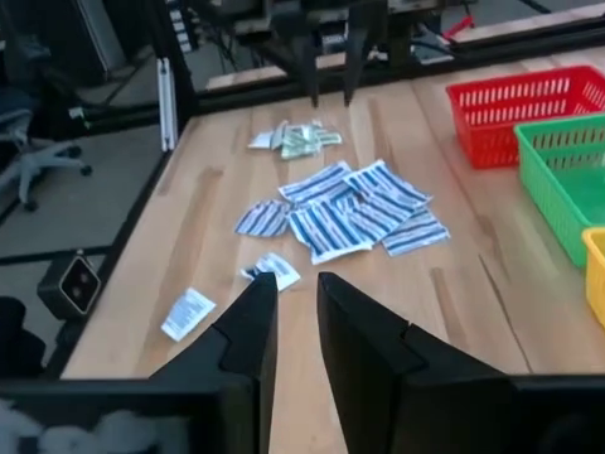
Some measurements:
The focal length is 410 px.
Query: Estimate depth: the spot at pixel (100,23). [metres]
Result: 3.81 m
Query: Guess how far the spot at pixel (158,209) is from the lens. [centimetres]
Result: 50 cm
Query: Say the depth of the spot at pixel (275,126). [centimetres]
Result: 63 cm
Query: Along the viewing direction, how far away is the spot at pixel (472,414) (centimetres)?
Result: 5 cm
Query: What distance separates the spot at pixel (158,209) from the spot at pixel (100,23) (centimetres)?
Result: 424 cm
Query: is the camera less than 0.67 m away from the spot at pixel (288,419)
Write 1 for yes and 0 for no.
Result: 1
